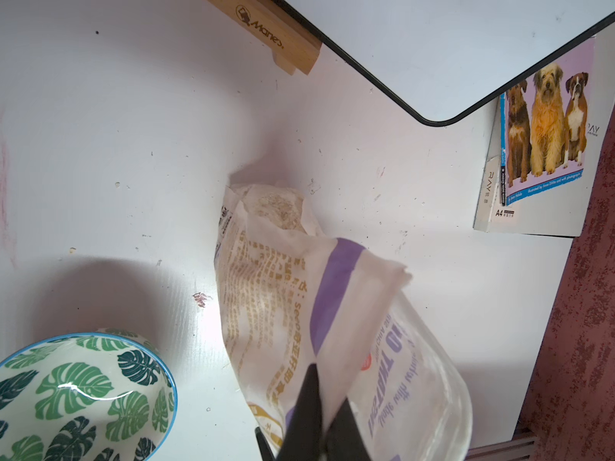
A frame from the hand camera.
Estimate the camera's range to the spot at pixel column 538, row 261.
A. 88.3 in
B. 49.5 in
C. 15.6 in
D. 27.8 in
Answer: C
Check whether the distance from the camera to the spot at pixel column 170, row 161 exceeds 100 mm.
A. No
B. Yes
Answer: B
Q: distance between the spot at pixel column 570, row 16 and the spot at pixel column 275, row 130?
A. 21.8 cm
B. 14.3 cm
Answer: A
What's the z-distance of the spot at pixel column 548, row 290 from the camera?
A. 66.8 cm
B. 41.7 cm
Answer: B
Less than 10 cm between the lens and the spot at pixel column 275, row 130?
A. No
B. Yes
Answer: A
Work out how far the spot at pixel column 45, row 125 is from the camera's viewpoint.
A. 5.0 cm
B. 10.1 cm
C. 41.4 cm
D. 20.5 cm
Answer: D
